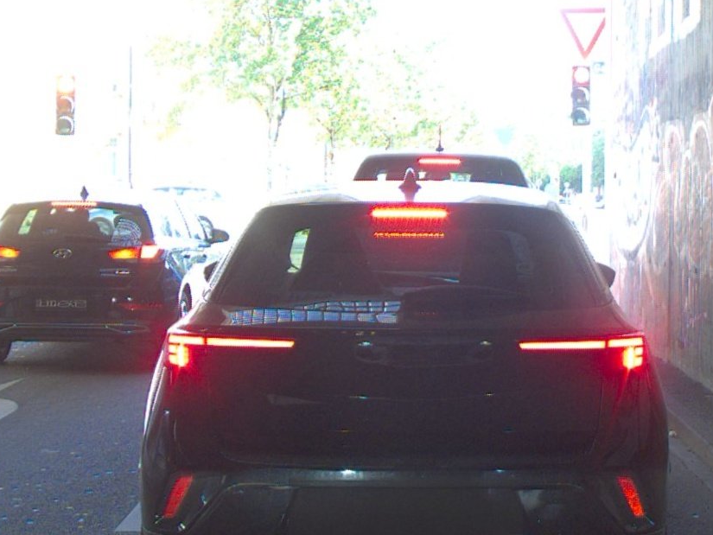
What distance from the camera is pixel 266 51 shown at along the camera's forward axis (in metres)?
55.4

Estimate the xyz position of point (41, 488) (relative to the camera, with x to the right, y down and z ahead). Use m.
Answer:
(-1.59, 1.07, 7.33)

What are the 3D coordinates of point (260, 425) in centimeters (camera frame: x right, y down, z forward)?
(-29, 46, 436)

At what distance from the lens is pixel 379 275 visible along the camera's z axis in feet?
18.7

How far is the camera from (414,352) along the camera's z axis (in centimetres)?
423

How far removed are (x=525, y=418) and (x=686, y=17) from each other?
7617 millimetres

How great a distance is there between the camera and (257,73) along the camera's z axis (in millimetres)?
53614

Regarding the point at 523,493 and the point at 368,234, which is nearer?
the point at 523,493

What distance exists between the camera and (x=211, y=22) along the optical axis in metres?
60.2

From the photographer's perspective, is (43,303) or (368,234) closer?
(368,234)

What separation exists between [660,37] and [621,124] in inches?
94.8

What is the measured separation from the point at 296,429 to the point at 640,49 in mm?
9987

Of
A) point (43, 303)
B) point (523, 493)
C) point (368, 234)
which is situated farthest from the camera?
point (43, 303)

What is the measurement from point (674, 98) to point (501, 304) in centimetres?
783

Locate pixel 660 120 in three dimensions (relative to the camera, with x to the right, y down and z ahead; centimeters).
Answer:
(277, -127, 1250)

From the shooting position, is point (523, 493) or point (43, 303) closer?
point (523, 493)

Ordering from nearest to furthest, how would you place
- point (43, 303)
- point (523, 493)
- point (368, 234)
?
point (523, 493) → point (368, 234) → point (43, 303)

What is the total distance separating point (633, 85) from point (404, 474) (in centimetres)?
1053

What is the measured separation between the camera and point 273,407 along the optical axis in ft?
14.2

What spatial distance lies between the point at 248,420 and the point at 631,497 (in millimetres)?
1217

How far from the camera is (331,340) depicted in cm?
430

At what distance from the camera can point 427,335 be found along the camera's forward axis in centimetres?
433

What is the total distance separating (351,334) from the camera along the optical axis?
4262 mm
